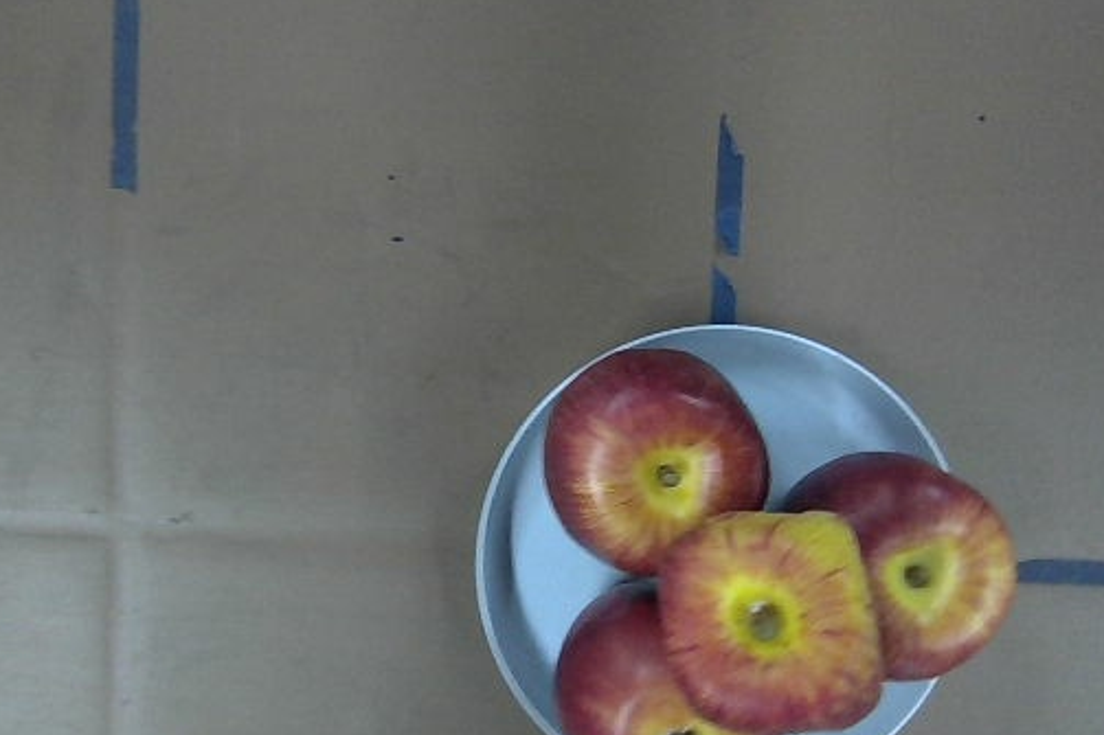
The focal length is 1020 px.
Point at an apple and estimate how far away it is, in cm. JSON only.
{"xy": [936, 545], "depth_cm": 32.9}
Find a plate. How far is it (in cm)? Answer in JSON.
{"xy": [819, 406], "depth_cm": 38.7}
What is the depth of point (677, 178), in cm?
38.8
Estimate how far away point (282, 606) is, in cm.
40.6
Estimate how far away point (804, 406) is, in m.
0.388
